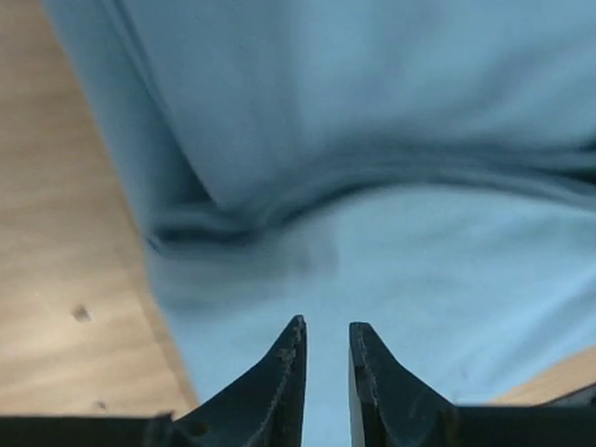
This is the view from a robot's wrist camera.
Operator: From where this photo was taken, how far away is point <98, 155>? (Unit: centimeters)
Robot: roughly 12.3 centimeters
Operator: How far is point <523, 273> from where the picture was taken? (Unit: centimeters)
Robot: roughly 19.8 centimeters
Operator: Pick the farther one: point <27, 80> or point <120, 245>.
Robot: point <120, 245>
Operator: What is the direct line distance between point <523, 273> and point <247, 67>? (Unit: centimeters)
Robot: roughly 13.9 centimeters
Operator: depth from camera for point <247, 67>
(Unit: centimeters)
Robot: roughly 11.5 centimeters
